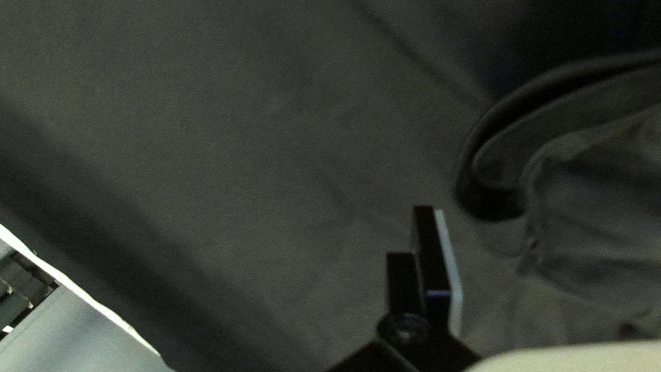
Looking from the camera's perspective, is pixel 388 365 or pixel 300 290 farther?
pixel 300 290

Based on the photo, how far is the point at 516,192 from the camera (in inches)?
8.10

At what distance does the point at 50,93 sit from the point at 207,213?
0.369 feet

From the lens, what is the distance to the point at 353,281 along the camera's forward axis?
0.315 meters

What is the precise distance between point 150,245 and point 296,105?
205mm

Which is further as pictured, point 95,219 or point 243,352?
point 243,352

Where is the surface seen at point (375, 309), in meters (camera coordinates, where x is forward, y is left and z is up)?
(0.324, -0.028, -0.076)

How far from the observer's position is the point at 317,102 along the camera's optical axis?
0.243m

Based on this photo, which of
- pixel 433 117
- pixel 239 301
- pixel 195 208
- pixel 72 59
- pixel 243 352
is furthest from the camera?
pixel 243 352

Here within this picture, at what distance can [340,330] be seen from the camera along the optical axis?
1.174 ft

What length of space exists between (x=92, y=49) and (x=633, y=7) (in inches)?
9.83

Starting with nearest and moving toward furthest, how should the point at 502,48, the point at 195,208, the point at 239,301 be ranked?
the point at 502,48
the point at 195,208
the point at 239,301

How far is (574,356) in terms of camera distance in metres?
0.072

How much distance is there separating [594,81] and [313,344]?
28.0 centimetres

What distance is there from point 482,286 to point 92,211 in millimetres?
286

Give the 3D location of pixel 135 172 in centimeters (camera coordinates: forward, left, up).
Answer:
(34.6, 12.1, 0.8)

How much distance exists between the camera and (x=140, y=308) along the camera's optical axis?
0.478 meters

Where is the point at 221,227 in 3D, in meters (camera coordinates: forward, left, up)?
(0.342, 0.068, -0.027)

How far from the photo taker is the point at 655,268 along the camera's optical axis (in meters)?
0.197

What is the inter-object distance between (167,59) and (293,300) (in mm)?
172

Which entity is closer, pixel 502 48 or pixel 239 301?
pixel 502 48

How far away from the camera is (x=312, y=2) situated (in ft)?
0.701

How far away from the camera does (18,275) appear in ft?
1.749
